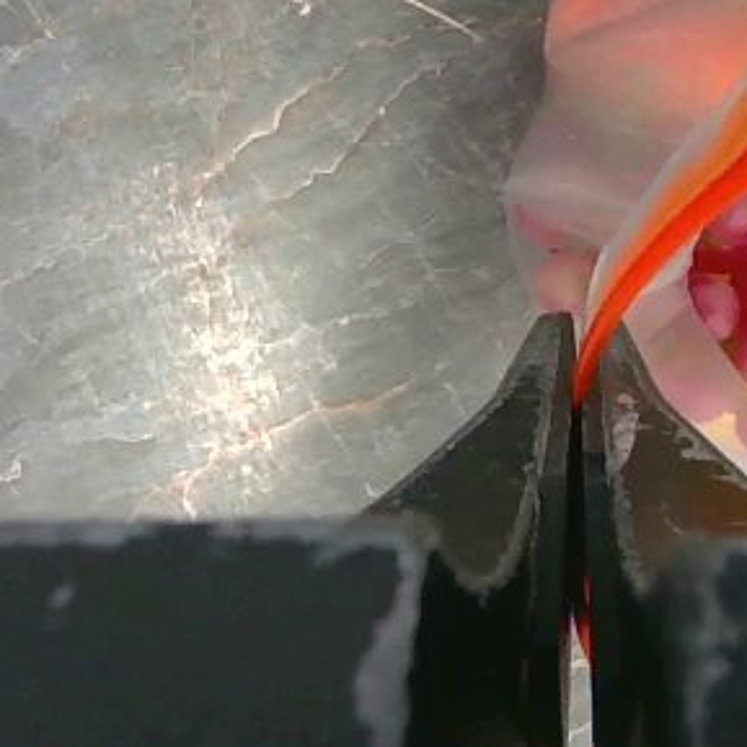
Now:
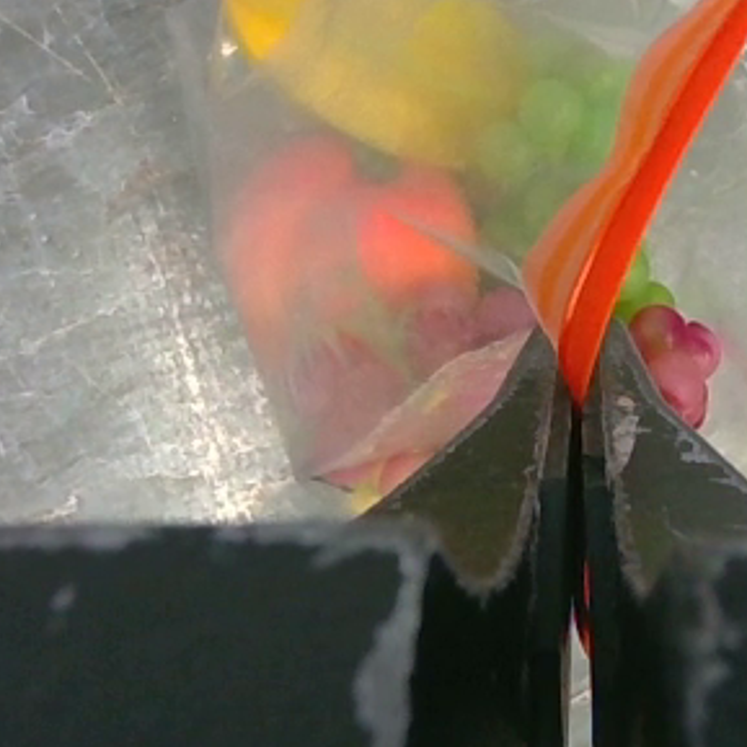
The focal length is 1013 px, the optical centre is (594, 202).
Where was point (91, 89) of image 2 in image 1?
[18, 21]
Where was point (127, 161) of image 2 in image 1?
[61, 101]
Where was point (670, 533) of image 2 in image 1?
on the gripper
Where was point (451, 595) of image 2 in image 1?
on the gripper
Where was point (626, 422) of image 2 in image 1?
on the gripper
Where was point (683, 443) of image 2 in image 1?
on the gripper
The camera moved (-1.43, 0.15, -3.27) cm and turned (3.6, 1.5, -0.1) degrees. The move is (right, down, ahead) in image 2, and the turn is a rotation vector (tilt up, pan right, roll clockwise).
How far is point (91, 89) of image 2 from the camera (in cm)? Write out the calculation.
Same point in image 1: (18, 21)
Lens distortion: too large to triangulate
Depth ≈ 32.7 cm
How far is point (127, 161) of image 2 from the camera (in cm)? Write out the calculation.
Same point in image 1: (61, 101)
Lens distortion: small
With the camera's turn undone = (61, 101) rotated by (-3.6, -1.5, 0.1) degrees = (29, 163)
Disparity in x = 29 - 127 = -98 px
Pixels from centre = 29 - 594 = -565 px
Depth = (focal length · move right - pixels from centre · move ahead) / disparity = (1013 · (-1.43) - (-565) · (-3.27)) / (-98) = (-1448.59 - 1847.55) / (-98) = -3296.14 / (-98) = 33.6 cm
